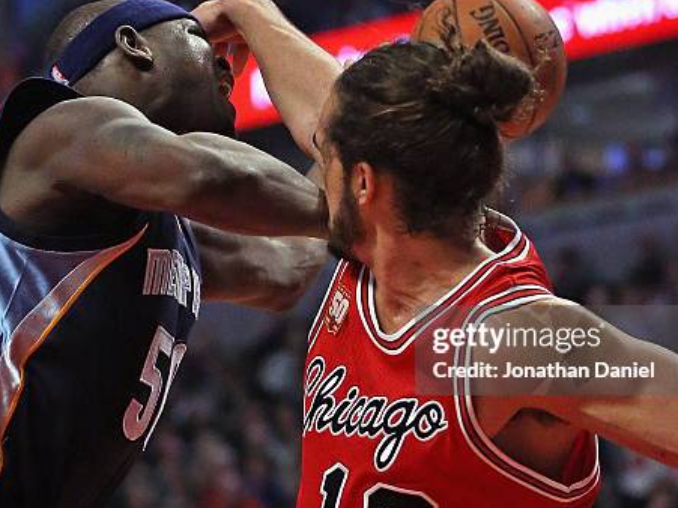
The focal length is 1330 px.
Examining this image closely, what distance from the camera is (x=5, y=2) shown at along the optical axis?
16.3m

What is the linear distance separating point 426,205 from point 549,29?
935mm

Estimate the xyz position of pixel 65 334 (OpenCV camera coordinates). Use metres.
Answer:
(-0.60, 0.18, 2.90)

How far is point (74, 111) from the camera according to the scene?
9.33 ft

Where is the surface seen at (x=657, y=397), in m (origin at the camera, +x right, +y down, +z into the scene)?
(0.53, 0.24, 2.21)

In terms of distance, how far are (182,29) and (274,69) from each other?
0.28 m

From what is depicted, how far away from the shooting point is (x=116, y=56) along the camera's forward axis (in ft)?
10.3

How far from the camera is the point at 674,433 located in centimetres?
220

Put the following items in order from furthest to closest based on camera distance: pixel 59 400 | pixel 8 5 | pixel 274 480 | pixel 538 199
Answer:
pixel 8 5 > pixel 538 199 > pixel 274 480 > pixel 59 400

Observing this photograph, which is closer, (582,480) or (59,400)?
(582,480)

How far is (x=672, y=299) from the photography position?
8450 millimetres

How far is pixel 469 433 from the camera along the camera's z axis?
2.35 m

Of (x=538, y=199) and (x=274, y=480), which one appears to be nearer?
(x=274, y=480)

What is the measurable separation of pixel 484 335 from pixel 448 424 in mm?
171

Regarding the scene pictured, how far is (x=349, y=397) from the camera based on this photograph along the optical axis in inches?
101

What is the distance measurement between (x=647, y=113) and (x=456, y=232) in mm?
11133

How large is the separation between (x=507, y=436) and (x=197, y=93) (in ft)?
4.10

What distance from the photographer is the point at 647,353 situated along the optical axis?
7.30 ft

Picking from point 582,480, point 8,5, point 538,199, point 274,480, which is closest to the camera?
point 582,480

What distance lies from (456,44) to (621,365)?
0.71 meters

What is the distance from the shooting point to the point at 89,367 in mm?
2919

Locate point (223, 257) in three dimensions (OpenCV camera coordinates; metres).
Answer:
(-0.31, 0.01, 3.60)

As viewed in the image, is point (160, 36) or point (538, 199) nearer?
point (160, 36)
